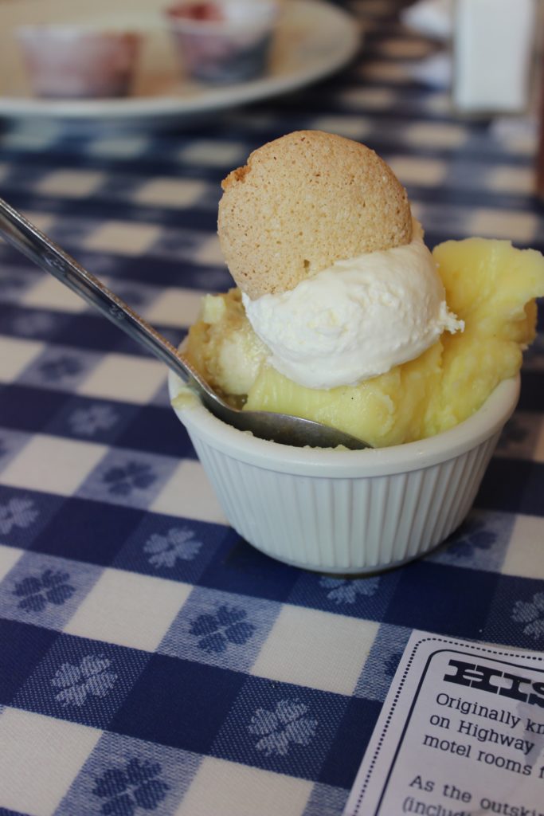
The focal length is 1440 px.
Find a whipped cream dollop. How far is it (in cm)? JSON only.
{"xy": [354, 316], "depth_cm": 36.1}
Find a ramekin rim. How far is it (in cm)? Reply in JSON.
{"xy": [351, 460], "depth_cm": 36.4}
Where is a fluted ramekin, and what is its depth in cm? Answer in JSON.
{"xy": [347, 488], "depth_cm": 37.1}
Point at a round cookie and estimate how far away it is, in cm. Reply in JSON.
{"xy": [307, 210], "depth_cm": 36.6}
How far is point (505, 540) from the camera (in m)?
0.41
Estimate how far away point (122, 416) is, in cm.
48.7
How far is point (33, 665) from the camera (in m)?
0.38
